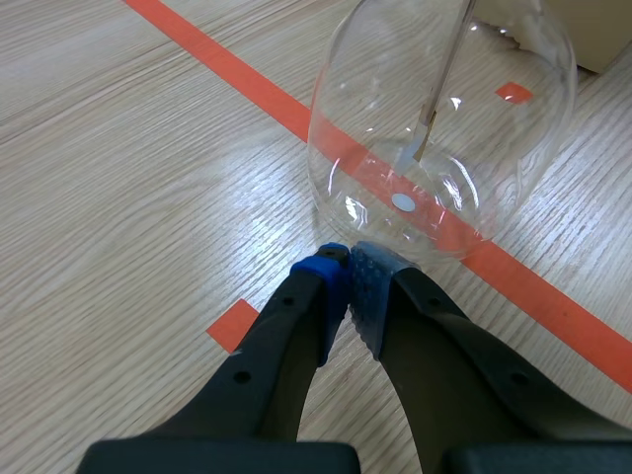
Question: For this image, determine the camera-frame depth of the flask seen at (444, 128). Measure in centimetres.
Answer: approx. 22.0 cm

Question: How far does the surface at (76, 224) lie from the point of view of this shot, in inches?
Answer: approx. 7.2 in

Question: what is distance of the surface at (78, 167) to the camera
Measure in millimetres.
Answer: approx. 201 mm

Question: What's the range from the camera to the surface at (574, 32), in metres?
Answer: approx. 0.239 m

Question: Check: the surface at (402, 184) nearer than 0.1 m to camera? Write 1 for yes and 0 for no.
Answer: 0

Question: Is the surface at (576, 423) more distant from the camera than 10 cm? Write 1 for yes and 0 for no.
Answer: 0

